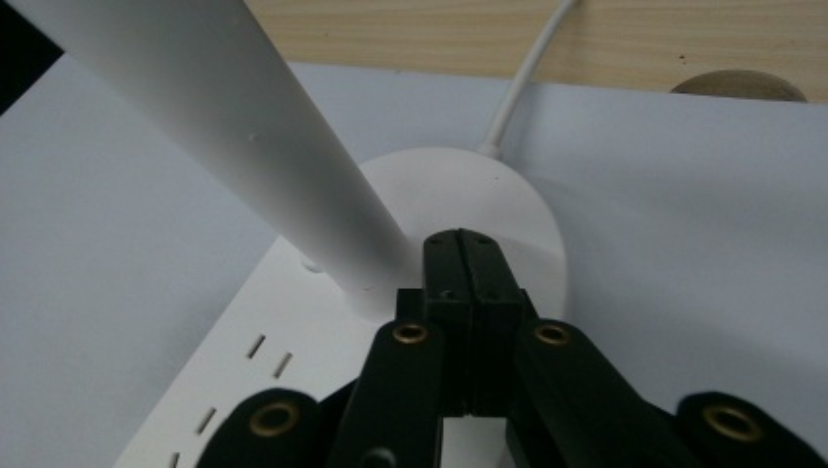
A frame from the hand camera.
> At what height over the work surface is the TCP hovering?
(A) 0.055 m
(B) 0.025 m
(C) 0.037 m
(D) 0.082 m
C
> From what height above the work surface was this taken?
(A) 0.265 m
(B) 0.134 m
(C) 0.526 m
B
